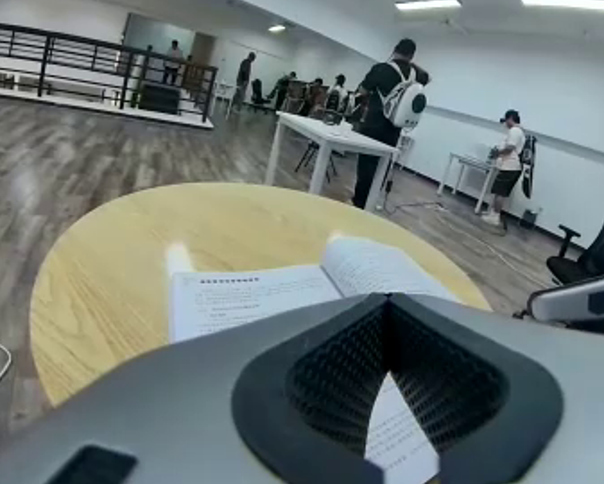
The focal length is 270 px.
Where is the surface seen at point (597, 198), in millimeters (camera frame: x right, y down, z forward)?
(4026, -341, 2331)

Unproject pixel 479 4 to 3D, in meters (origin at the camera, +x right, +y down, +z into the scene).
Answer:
(2.575, -3.647, 2.519)

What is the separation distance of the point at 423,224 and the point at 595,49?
380.7 centimetres

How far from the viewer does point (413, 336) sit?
0.08 m

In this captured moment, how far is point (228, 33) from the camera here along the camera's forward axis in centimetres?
482.2

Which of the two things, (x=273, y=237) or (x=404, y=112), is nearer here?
(x=273, y=237)

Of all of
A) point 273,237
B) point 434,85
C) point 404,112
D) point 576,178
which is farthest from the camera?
point 434,85

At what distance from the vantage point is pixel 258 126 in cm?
557.2

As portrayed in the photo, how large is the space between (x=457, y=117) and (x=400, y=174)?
5.098ft

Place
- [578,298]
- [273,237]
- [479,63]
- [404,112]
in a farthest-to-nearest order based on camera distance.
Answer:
[479,63]
[404,112]
[273,237]
[578,298]

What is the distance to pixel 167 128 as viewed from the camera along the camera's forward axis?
3686 mm

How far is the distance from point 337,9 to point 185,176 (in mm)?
4177

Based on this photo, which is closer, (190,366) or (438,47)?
(190,366)

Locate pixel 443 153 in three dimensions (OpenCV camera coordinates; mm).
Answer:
(2596, -1594, 4371)

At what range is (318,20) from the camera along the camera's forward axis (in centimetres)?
385.3

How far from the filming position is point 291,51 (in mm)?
5240

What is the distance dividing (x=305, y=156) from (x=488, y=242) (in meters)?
2.46

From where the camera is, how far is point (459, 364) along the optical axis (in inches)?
2.51

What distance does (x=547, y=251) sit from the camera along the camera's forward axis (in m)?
2.51

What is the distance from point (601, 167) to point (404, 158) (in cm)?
368.4

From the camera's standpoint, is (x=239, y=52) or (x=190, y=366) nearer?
(x=190, y=366)

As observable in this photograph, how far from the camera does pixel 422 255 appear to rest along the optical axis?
18.52 inches

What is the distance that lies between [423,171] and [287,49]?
13.488 ft
